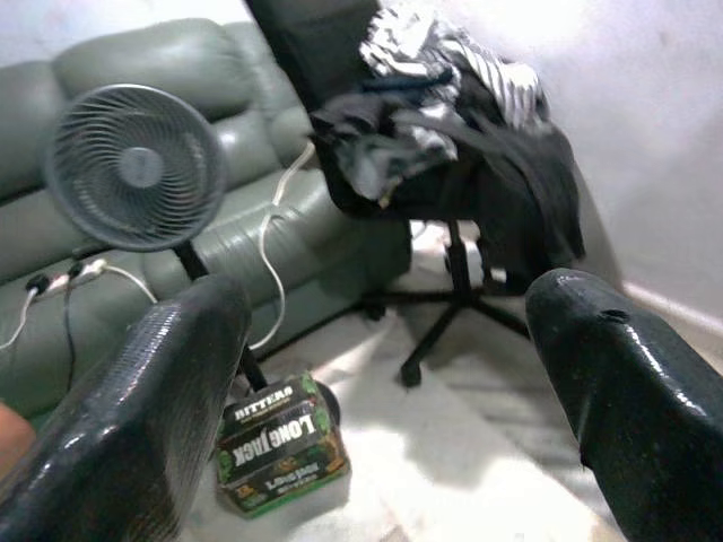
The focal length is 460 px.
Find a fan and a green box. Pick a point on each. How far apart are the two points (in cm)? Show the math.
Fan: at (137, 169), depth ~ 65.7 cm
Green box: at (277, 447), depth ~ 84.2 cm
Gap in the image plane ~ 49.9 cm
Depth gap = 84.2 - 65.7 = 18.5 cm
Total distance = sqrt(gap in the image plane**2 + depth gap**2) = sqrt(49.9**2 + 18.5**2) = 53.2 cm
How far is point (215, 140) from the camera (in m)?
0.700
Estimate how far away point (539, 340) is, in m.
0.097
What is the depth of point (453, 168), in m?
0.802
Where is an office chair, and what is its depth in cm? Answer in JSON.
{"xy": [452, 169], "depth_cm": 80.4}
